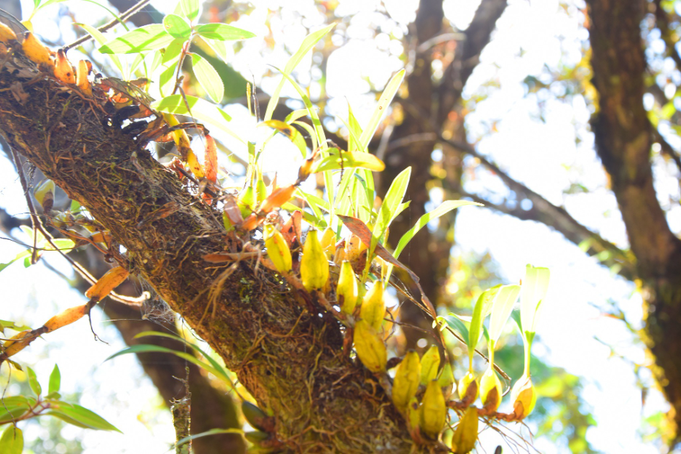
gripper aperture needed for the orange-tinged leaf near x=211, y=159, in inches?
0.4 in
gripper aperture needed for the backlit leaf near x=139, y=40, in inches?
0.6 in
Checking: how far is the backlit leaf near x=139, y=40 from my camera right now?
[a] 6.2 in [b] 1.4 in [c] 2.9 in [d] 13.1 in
d
